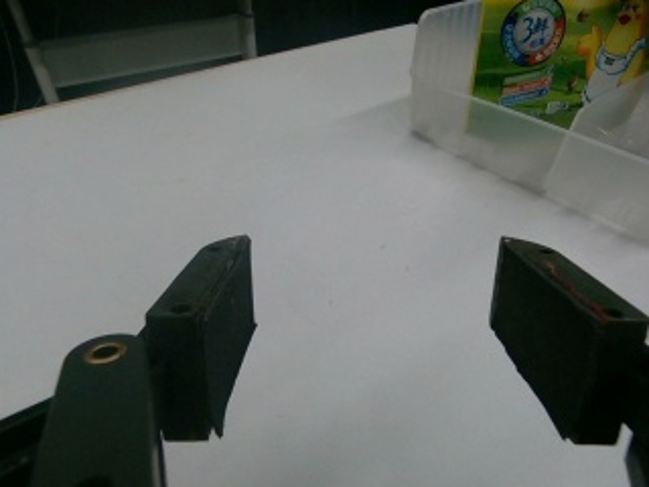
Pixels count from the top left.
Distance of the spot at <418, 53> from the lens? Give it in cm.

I'd estimate 34.5 cm.

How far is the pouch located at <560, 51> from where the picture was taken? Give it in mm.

The depth is 305 mm.

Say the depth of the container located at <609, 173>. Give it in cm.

It's about 26.3 cm away.

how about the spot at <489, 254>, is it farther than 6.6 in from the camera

Yes

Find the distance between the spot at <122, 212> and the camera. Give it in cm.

Around 28.9 cm.

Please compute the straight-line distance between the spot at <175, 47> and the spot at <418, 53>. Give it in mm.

Just about 1507 mm.

